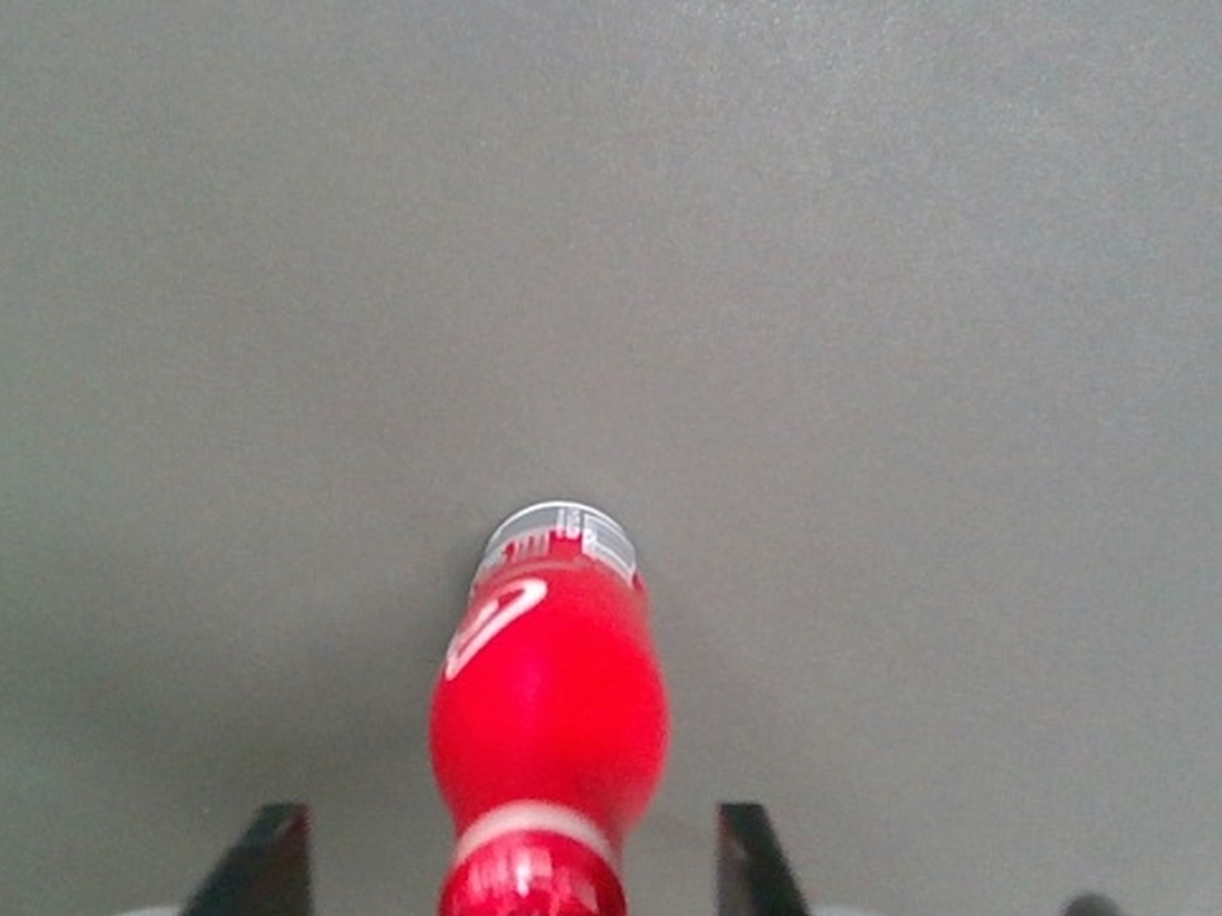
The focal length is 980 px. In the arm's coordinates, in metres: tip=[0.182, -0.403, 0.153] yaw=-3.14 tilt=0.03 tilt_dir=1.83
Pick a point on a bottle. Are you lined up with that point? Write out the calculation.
Bottle: at (545, 762)
Spot straight below the gripper: (499, 842)
Gap right in the picture ≈ 0.007 m
Gap up in the picture ≈ 0.010 m
Picture right, in the arm's axes = (cos(yaw), sin(yaw)) = (cos(-3.14), sin(-3.14)) = (-1.000, -0.002)
Picture up, in the arm's axes = (-sin(yaw), cos(yaw)) = (0.002, -1.000)
Move = gap right × picture right + gap up × picture up = 0.007 × (-1.000, -0.002) + 0.010 × (0.002, -1.000) = (-0.007, -0.010) m
Goal = tip + move = (0.182, -0.403) + (-0.007, -0.010) = (0.175, -0.413) m
Length of the move = √((-0.007)² + (-0.010)²) = 0.012 m
Lined up (within 0.02 m)? 0.012 < 0.02, so yes
